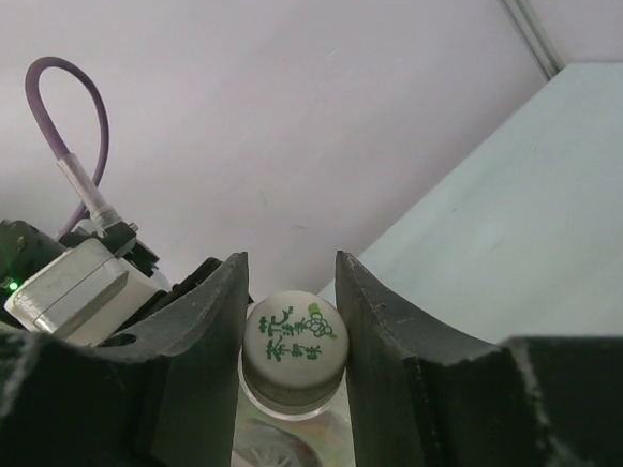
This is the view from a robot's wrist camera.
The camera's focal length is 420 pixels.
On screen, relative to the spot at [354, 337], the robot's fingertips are higher.
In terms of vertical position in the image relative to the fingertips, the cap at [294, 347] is further down.
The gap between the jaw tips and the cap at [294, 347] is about 4.6 cm.
